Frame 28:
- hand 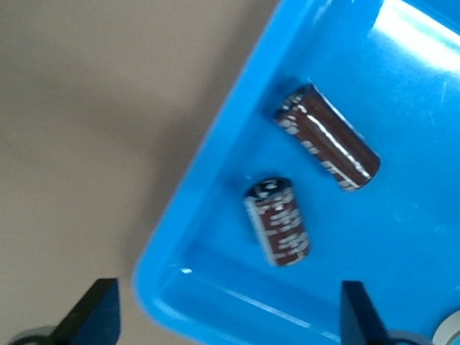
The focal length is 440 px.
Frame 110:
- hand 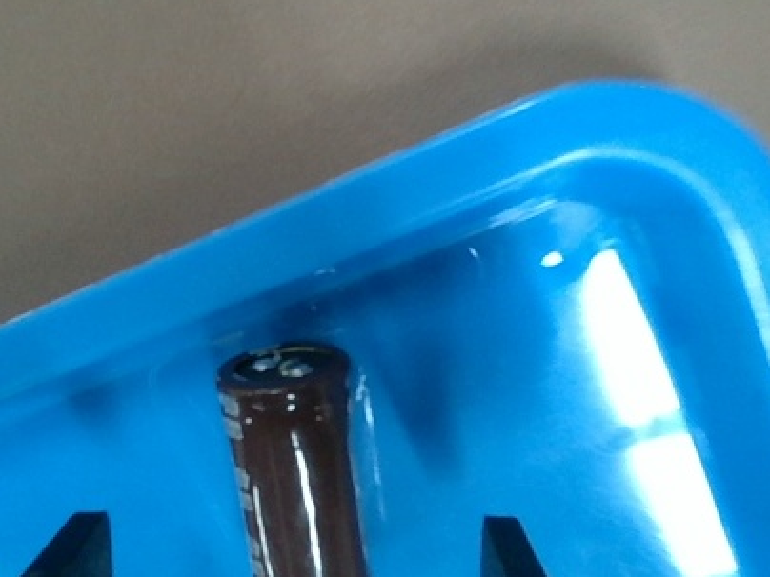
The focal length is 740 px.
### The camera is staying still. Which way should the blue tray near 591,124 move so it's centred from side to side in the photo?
left

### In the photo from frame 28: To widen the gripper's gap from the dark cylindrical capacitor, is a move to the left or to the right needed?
left

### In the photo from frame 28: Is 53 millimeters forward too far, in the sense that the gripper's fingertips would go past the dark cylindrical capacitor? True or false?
False

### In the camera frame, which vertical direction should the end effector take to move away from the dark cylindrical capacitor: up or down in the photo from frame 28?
down

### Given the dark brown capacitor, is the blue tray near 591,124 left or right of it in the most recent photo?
right

